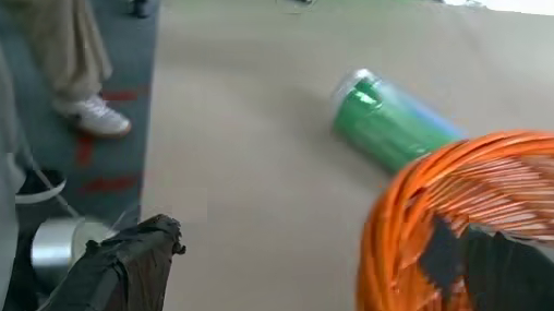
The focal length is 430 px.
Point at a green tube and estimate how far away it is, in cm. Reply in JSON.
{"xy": [387, 123], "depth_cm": 32.7}
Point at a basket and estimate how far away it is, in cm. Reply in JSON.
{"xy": [542, 186], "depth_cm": 26.2}
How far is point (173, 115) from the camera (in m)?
0.340
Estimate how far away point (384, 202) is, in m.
0.180
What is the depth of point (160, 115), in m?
0.338
